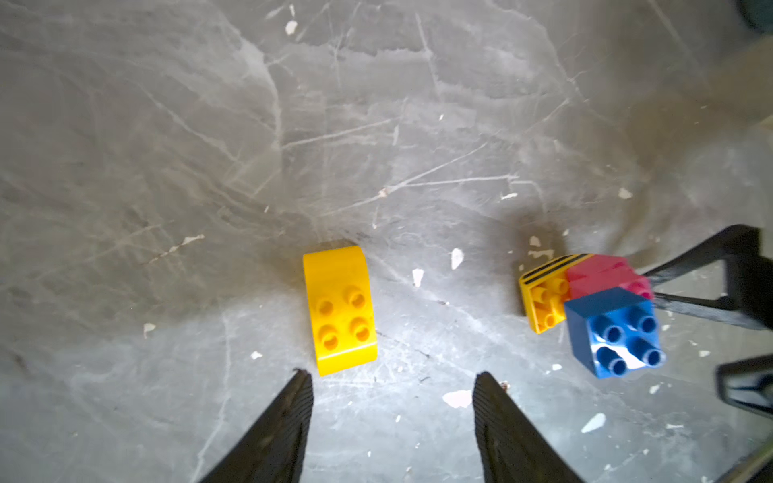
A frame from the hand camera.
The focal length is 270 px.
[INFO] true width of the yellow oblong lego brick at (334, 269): 3 centimetres.
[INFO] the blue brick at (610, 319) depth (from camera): 13 centimetres.
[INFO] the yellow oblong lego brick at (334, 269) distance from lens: 14 centimetres.
